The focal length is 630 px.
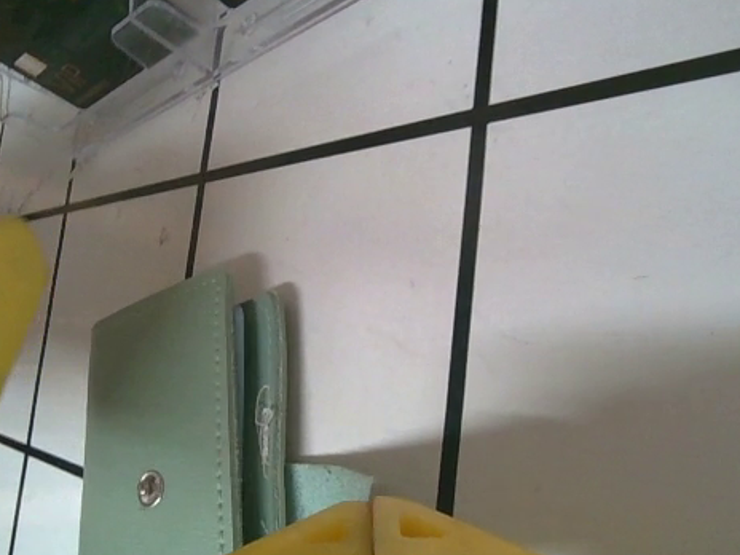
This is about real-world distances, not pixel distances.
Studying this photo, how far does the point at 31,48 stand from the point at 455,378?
20.3cm

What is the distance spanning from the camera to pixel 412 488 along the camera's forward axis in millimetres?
126

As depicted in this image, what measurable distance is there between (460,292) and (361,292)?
0.027m

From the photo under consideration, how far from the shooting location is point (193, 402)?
15.9 centimetres

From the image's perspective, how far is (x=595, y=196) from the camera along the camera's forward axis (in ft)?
0.370

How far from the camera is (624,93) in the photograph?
0.113m

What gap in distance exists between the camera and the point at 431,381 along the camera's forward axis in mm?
128

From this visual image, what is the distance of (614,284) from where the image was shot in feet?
0.353

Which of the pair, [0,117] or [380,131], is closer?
[380,131]

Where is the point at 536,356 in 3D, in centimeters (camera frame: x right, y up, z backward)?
(3.0, -1.4, -11.4)

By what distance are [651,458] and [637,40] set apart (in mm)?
72

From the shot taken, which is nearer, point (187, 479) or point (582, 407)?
point (582, 407)

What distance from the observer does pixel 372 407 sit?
0.448 ft

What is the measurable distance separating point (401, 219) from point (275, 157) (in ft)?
0.171

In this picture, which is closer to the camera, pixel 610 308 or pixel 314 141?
pixel 610 308

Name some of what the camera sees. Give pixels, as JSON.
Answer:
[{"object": "clear plastic slotted rack", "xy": [311, 11]}]

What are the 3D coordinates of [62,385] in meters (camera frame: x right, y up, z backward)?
(-0.118, -0.041, -0.237)

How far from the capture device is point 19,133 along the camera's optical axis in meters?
0.318
